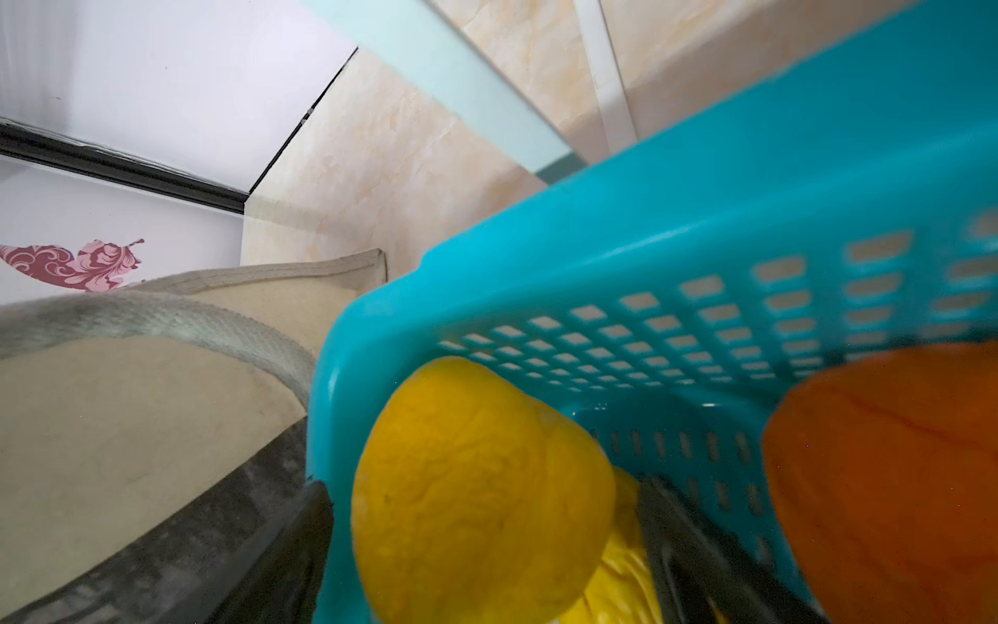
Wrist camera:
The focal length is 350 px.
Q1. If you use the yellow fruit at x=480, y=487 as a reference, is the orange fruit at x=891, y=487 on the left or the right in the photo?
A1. right

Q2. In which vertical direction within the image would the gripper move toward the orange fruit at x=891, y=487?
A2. up

